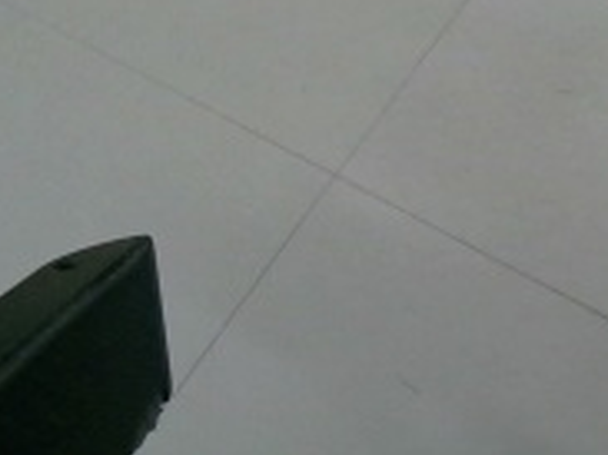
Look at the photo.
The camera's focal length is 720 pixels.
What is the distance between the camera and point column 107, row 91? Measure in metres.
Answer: Its depth is about 0.232 m.
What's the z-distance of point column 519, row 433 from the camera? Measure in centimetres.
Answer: 15.9 cm from the camera.
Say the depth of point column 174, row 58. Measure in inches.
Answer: Roughly 9.1 in from the viewpoint.
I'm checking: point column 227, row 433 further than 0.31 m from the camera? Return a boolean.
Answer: False
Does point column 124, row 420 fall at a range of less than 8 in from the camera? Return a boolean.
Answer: True
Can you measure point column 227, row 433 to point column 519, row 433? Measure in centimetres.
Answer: 6.9 cm or so.
